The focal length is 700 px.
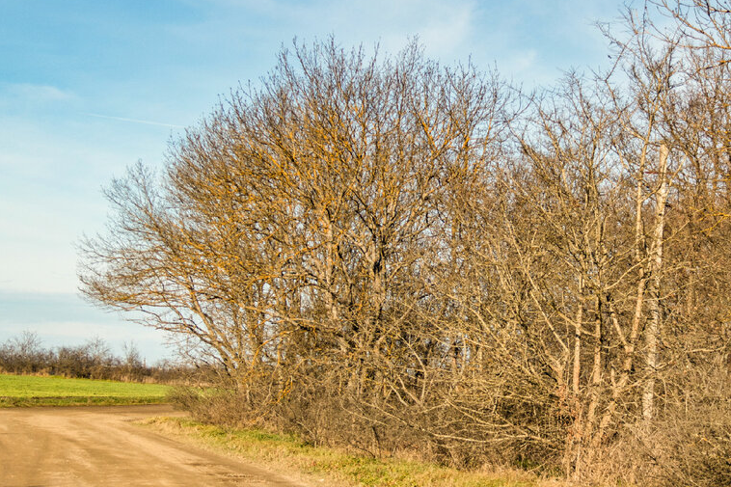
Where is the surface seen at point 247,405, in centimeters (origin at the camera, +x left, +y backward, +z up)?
(370, -2345, -514)

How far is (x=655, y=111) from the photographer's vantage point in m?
13.5

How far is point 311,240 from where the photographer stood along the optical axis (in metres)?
21.6

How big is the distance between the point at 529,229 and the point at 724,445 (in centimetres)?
634

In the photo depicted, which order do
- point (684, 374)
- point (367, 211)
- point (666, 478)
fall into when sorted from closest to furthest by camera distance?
point (666, 478) → point (684, 374) → point (367, 211)

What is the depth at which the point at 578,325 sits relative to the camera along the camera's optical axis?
42.7ft

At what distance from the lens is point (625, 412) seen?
12848 millimetres

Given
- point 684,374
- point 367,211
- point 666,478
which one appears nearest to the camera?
point 666,478

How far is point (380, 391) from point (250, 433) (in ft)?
15.6

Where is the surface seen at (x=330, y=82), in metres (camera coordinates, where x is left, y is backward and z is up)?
(1.05, -21.54, 4.93)

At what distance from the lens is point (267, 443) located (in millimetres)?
18972

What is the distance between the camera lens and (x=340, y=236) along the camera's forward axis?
20.8m

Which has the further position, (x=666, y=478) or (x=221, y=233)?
(x=221, y=233)

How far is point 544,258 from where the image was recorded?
13556 millimetres

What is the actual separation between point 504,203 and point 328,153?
298 inches

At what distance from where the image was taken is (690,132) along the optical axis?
14976mm

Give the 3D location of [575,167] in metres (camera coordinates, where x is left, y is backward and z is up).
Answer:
(-4.05, -13.20, 1.47)

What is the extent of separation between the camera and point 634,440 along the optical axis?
1088 cm

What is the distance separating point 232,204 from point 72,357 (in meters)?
53.2

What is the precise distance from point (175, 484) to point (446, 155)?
1217cm

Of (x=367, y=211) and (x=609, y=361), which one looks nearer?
(x=609, y=361)

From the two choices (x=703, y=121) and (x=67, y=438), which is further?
(x=67, y=438)

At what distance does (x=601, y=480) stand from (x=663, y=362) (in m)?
2.66
